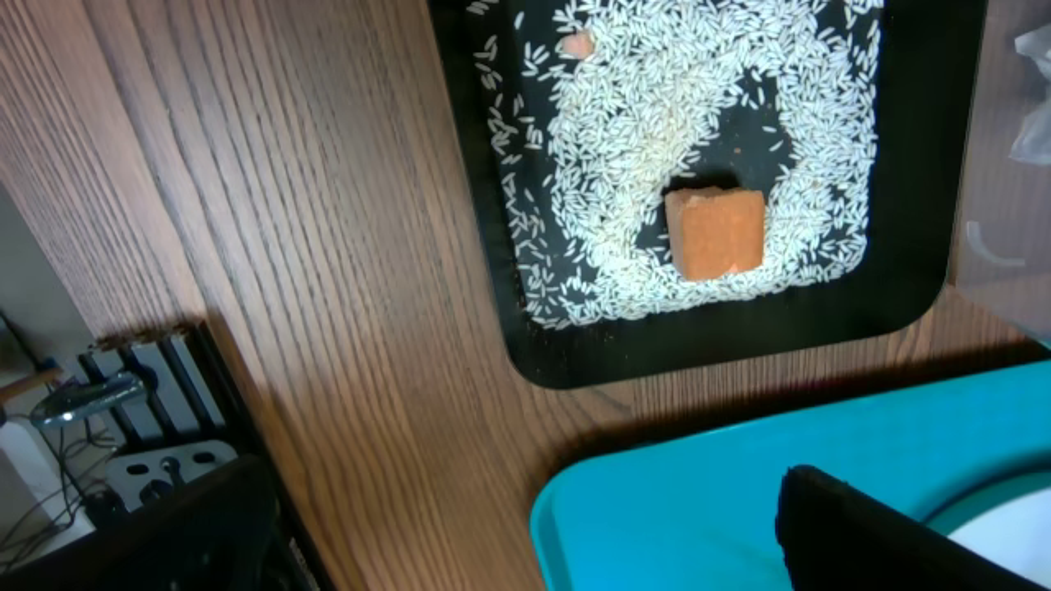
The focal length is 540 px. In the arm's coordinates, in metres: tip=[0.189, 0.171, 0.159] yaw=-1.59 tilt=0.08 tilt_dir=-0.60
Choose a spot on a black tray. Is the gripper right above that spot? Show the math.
Black tray: pixel (859, 306)
Spot straight below the gripper: (511, 235)
Gap right in the image ≈ 0.172 m
Gap up in the image ≈ -0.035 m
Image right, in the arm's axes = (cos(yaw), sin(yaw)) = (cos(-1.59), sin(-1.59)) = (-0.019, -1.000)
Image up, in the arm's axes = (-sin(yaw), cos(yaw)) = (1.000, -0.019)
Move = gap right * image right + gap up * image up = 0.172 * (-0.019, -1.000) + (-0.035) * (1.000, -0.019) = (-0.038, -0.171) m
New position = tip + move = (0.189, 0.171) + (-0.038, -0.171) = (0.151, 0.000) m
Length of the move = sqrt((-0.038)^2 + (-0.171)^2) = 0.175 m
Lined up (within 0.02 m)? 0.175 >= 0.02, so no
